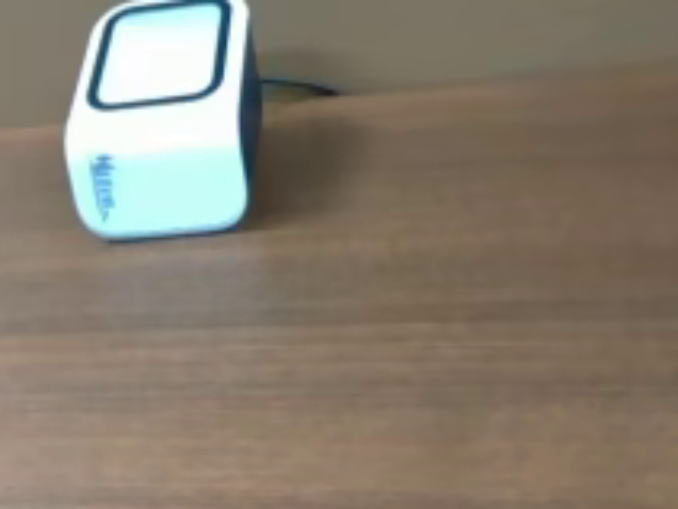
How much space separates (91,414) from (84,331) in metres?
0.058

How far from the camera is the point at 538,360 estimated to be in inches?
15.65

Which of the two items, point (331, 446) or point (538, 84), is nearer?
point (331, 446)

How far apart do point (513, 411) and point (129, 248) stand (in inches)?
8.82

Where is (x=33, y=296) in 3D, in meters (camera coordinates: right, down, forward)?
(-0.146, 0.019, 0.492)

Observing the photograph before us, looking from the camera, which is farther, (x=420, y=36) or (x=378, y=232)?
(x=420, y=36)

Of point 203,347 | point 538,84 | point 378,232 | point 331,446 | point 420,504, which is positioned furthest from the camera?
point 538,84

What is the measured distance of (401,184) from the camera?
0.528 meters

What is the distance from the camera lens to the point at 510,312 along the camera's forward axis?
425 millimetres

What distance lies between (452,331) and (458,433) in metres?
0.057

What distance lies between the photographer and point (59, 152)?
2.051 ft

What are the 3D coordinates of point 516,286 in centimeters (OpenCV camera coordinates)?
(7.3, 1.2, 43.9)

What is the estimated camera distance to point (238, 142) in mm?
492

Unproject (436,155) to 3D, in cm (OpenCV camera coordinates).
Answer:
(5.1, -5.3, 54.9)

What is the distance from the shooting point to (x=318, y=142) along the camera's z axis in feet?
1.911

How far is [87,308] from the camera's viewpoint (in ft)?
1.556

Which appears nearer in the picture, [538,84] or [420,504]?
[420,504]

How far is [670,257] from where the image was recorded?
440 millimetres

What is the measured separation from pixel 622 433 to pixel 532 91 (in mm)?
281

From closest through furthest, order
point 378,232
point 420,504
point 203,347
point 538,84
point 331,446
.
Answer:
point 420,504
point 331,446
point 203,347
point 378,232
point 538,84

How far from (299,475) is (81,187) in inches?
8.24

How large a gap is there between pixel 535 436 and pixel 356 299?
0.365ft

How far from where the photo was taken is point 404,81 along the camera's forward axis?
2.060ft
